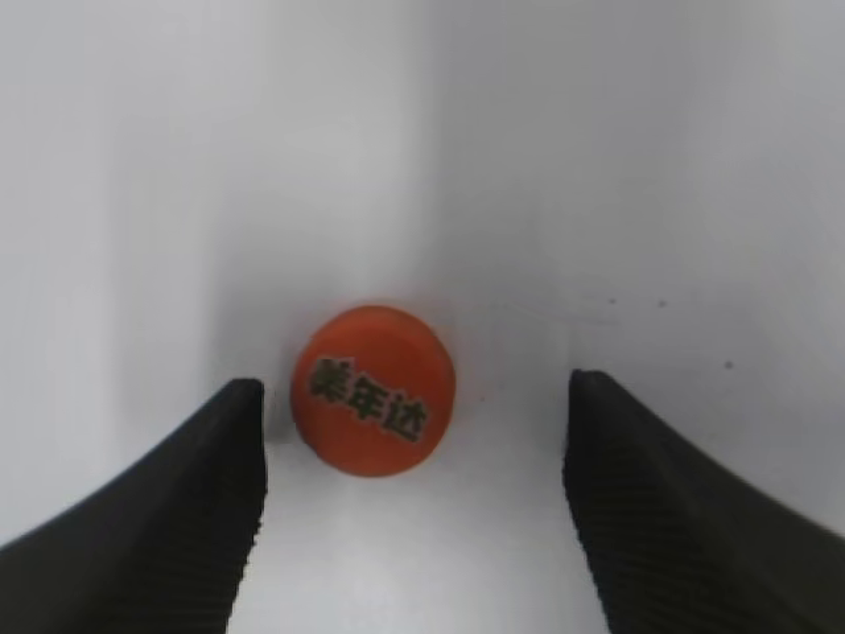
need width of the small orange cap
(Unit: cm) Answer in a sentence.
I'd say 2.6 cm.
Range to the small orange cap, in cm? Answer in a sentence.
It's roughly 10.0 cm from the lens.
